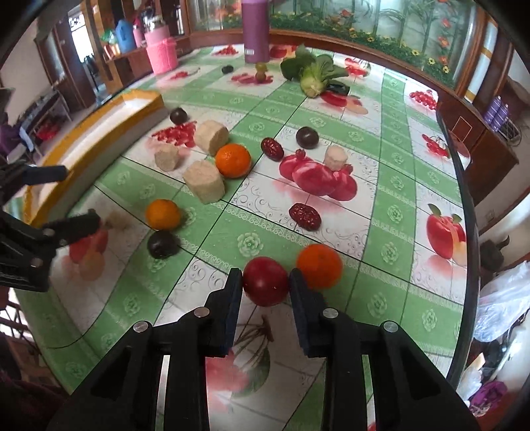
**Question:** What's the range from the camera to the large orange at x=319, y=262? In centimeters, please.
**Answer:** Its depth is about 14.0 cm.

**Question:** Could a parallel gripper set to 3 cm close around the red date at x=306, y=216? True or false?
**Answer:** True.

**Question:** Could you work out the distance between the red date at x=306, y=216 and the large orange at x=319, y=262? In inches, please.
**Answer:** Around 1.8 in.

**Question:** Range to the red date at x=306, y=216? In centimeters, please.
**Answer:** It's about 17.0 cm away.

